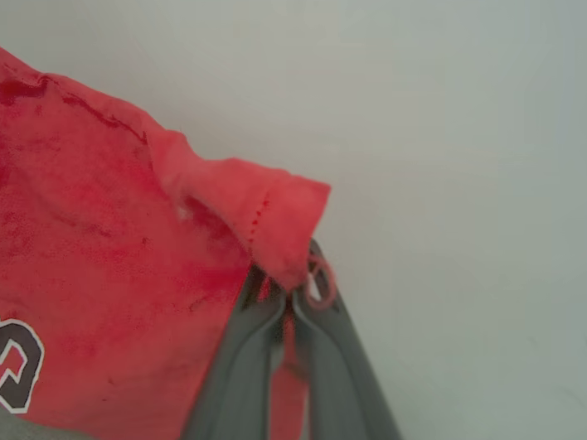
Depth reading at point column 449, row 329, in centimeters? No need to be exact. Answer in a sentence.
Measured from the camera, point column 449, row 329 is 32 cm away.
Depth reading at point column 550, row 40, in centimeters? No need to be exact. Answer in a sentence.
Measured from the camera, point column 550, row 40 is 21 cm away.
Depth reading at point column 356, row 185, in centimeters? No need to be exact. Answer in a sentence.
Measured from the camera, point column 356, row 185 is 28 cm away.
Depth reading at point column 319, row 167, in centimeters? No need to be exact. Answer in a sentence.
Measured from the camera, point column 319, row 167 is 29 cm away.
Depth reading at point column 395, row 156, in centimeters? No need to be exact. Answer in a sentence.
Measured from the camera, point column 395, row 156 is 27 cm away.
Depth reading at point column 527, row 132, in centimeters? No need to be exact. Answer in a sentence.
Measured from the camera, point column 527, row 132 is 23 cm away.
How far back from the lens is point column 415, row 18, in centimeters? No need to be exact. Answer in a sentence.
The camera sees point column 415, row 18 at a depth of 22 cm.
Distance, point column 527, row 132 to point column 319, row 167, in centimeters? No need to be exact. Answer in a sentence.
The distance separating point column 527, row 132 and point column 319, row 167 is roughly 13 cm.
